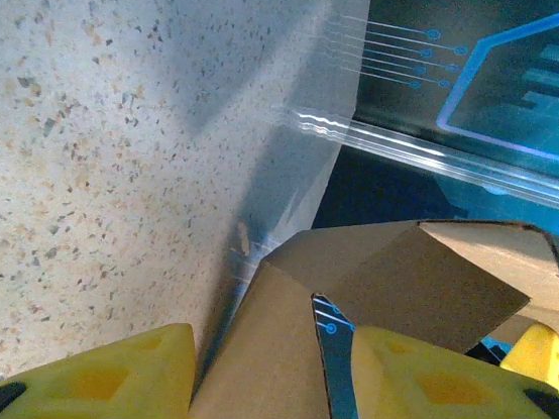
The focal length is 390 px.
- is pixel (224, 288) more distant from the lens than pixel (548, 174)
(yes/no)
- No.
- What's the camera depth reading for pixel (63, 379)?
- 6.5 centimeters.
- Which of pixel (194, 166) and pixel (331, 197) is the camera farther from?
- Pixel (331, 197).
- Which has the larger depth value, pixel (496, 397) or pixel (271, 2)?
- Pixel (271, 2).
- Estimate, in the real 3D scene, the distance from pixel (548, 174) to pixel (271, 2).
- 68.9 centimeters.
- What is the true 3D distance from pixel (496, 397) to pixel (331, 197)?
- 71.0 centimeters.
